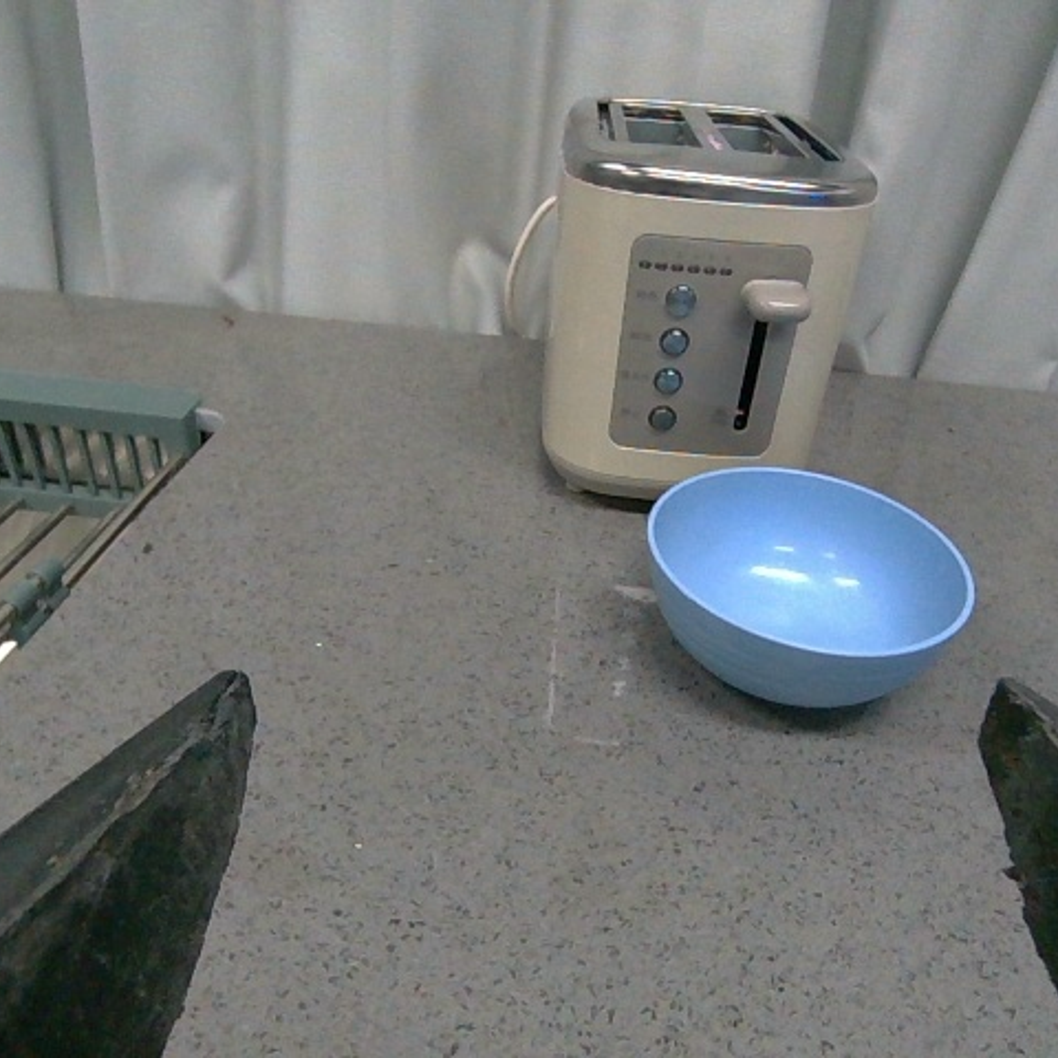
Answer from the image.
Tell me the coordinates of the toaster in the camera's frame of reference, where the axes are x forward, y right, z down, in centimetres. (40.2, 8.5, -14.7)
